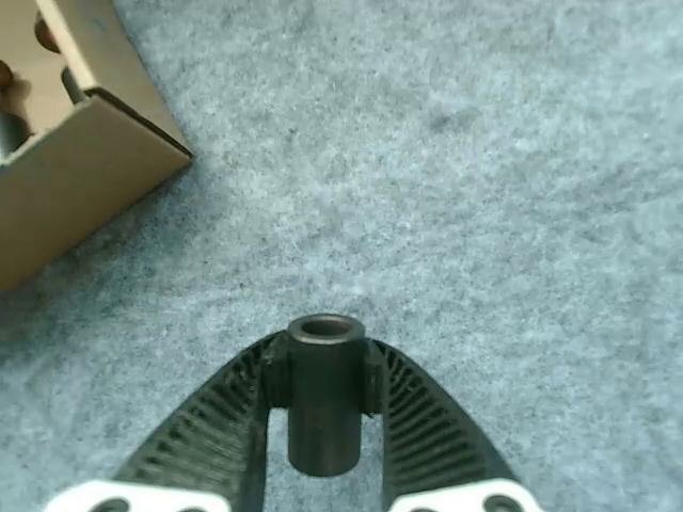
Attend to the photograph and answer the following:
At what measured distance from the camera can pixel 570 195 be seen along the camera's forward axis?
0.145m

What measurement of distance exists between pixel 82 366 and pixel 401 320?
11.5 centimetres

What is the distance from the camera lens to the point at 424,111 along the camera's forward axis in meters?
0.159

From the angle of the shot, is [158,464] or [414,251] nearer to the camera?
[158,464]

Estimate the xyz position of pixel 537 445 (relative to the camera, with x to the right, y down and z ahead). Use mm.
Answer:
(52, 54, 137)

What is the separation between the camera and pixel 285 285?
0.160 metres

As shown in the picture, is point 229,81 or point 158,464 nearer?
point 158,464

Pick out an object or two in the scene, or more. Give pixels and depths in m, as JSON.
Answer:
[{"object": "black sleeve", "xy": [322, 400], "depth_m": 0.112}]

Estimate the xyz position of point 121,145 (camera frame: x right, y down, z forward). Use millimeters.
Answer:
(-71, -34, 148)

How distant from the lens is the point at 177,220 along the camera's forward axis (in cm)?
17.3

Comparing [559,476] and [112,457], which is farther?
[112,457]

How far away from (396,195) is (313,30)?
70mm

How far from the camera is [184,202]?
6.83 inches

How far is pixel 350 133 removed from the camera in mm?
163

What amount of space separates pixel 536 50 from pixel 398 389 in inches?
4.62

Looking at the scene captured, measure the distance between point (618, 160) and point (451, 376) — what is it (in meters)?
0.081

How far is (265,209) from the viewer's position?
16.6cm

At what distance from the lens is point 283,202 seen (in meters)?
0.165
